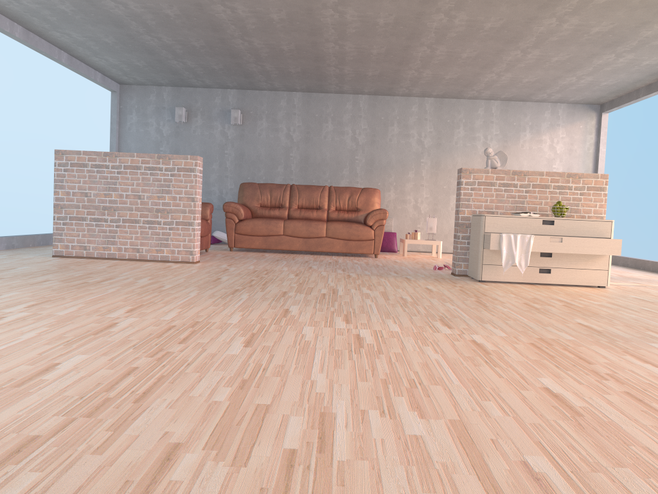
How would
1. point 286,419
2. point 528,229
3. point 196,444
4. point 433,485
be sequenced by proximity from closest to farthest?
1. point 433,485
2. point 196,444
3. point 286,419
4. point 528,229

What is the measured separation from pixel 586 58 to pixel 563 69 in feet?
1.76

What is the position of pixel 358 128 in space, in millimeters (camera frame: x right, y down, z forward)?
(478, -1888, 9122)

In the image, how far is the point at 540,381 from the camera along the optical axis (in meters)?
1.99

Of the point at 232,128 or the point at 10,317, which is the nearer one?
the point at 10,317

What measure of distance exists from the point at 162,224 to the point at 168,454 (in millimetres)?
4565

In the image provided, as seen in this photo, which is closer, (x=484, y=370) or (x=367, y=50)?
(x=484, y=370)

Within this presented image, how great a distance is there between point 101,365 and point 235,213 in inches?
221

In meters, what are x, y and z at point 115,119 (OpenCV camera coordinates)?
(-3.40, -2.03, 9.10)

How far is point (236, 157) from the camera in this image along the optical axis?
30.1 feet

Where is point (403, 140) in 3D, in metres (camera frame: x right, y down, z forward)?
(1.19, -1.70, 9.12)

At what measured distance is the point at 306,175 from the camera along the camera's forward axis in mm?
9180

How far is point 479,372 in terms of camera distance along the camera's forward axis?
2074mm

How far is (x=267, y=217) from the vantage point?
8067mm

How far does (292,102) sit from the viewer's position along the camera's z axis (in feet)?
29.9

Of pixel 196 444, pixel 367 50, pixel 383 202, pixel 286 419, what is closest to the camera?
pixel 196 444

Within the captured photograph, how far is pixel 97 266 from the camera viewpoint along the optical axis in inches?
196

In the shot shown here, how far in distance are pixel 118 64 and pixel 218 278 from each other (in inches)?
188

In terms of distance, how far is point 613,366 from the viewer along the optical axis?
88.7 inches

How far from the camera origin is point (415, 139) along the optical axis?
911 centimetres

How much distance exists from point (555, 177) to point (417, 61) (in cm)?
246

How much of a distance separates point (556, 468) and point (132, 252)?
5.00m
